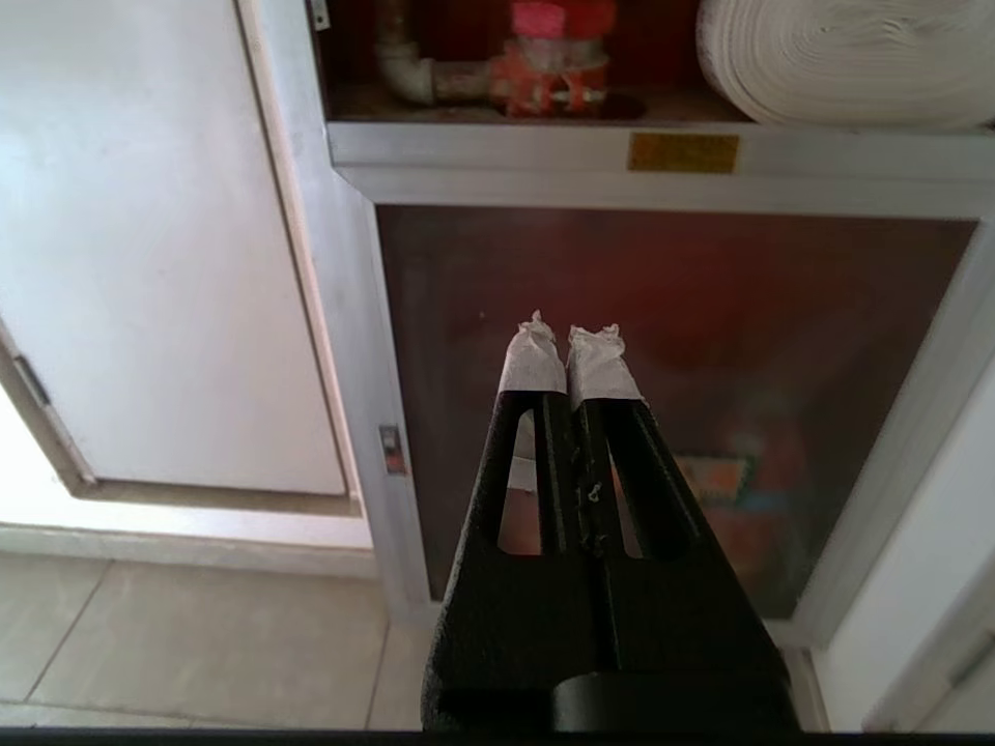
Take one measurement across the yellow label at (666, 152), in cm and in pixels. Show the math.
Real span ≈ 9.3 cm
Endpoints: (628, 151), (736, 154)
Apparent span = √((736 − 628)² + (154 − 151)²) = 108 px
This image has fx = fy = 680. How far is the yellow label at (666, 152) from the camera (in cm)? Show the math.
Distance = focal length × real span ÷ apparent span = 680 × 9.3 ÷ 108 = 58.6 cm
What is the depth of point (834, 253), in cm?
63.8
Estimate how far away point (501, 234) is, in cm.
65.5
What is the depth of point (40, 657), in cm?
123.8
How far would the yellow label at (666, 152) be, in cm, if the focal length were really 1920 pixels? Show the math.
Distance = focal length × real span ÷ apparent span = 1920 × 9.3 ÷ 108 = 165.3 cm
